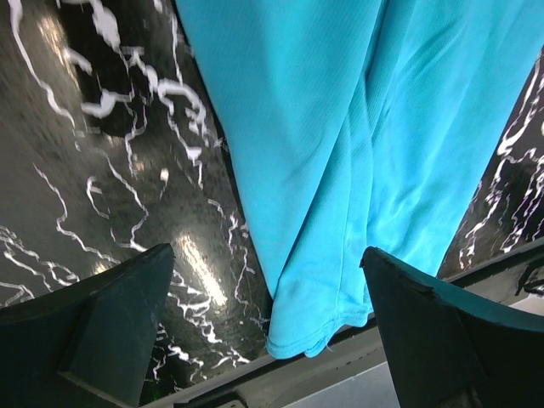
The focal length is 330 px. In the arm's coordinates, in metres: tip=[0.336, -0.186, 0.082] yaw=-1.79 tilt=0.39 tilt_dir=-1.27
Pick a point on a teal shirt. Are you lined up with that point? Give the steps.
Teal shirt: pixel (363, 110)
Where the gripper would land: (238, 185)
Gap right in the picture ~ 0.071 m
Gap up in the picture ~ 0.037 m
Picture right, in the arm's axes = (cos(yaw), sin(yaw)) = (cos(-1.79), sin(-1.79)) = (-0.217, -0.976)
Picture up, in the arm's axes = (-sin(yaw), cos(yaw)) = (0.976, -0.217)
Move = gap right * picture right + gap up * picture up = 0.071 * (-0.217, -0.976) + 0.037 * (0.976, -0.217) = (0.021, -0.077) m
Goal = tip + move = (0.336, -0.186) + (0.021, -0.077) = (0.357, -0.263) m
Distance to move = sqrt(0.021**2 + (-0.077)**2) = 0.080 m
Lined up (within 0.02 m)? 0.080 >= 0.02, so no
